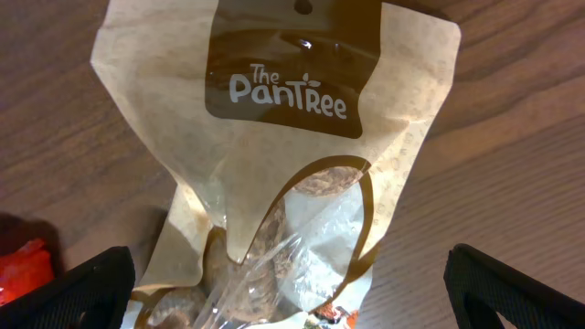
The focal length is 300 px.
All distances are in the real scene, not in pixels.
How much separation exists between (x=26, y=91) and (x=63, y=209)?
6.3 cm

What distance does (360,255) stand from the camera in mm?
159

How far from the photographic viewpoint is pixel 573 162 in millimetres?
157

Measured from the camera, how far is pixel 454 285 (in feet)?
0.296

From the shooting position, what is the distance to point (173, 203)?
0.157 m

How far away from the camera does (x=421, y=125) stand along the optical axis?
15.2 cm

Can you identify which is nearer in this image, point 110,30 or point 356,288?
point 110,30

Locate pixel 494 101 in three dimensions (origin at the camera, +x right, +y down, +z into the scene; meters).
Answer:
(0.106, -0.032, 0.152)

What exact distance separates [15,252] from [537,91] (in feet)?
0.917

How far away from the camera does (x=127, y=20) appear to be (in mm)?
141

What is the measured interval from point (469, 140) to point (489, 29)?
0.056 m

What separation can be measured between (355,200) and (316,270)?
4.2 cm

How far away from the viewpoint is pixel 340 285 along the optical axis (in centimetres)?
15.9

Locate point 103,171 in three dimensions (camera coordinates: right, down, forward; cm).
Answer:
(-9.8, 0.4, 15.6)

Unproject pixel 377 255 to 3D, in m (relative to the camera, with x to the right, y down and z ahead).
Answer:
(0.049, 0.051, 0.164)

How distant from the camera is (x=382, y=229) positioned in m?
0.159

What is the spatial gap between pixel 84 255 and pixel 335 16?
0.182 m

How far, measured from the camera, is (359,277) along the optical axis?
16.1cm

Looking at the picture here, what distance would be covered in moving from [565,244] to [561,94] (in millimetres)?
83
